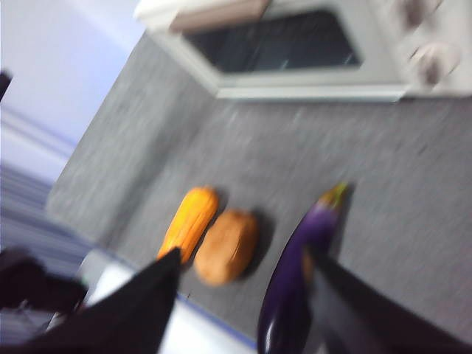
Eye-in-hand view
Input: How far is it, along the gripper's heading, from the fingertips to the eggplant at (314, 225), in mm? Number only.
Output: 195
Input: how much left or right till im lined up with the eggplant at (314, 225)
I need it in mm. Number only. Use signs: + is left.
Output: -74
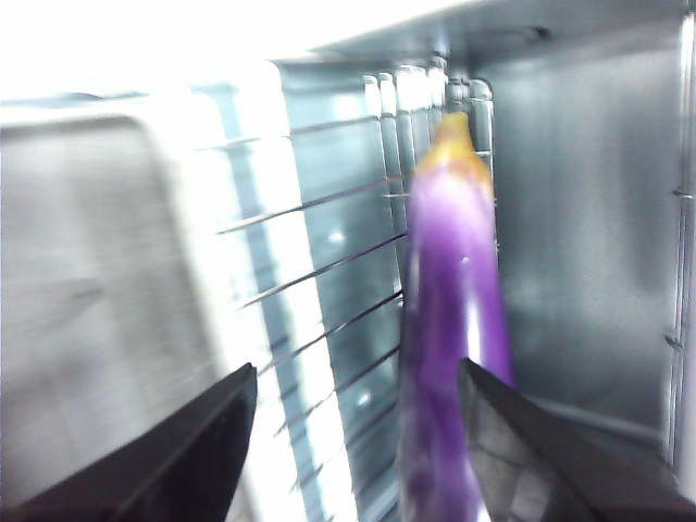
Input: How far is it, along the gripper's heading, from the fingertips to the eggplant, in mm? Number only.
Output: 51
Input: how much left or right till im lined up with the eggplant
I need it in mm. Number only. Count left as positive.
Output: -33
